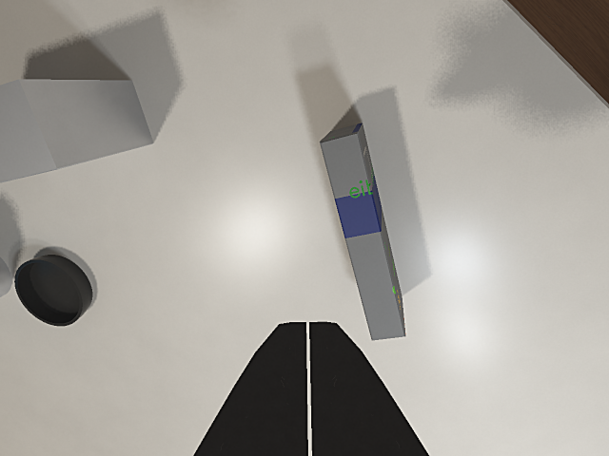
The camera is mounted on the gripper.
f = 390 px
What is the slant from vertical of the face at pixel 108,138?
0°
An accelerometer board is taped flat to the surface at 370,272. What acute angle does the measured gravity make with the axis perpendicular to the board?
0°
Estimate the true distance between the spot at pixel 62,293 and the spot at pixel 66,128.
18.3 centimeters
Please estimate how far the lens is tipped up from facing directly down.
23°
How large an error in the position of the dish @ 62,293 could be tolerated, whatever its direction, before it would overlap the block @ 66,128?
6.7 centimeters
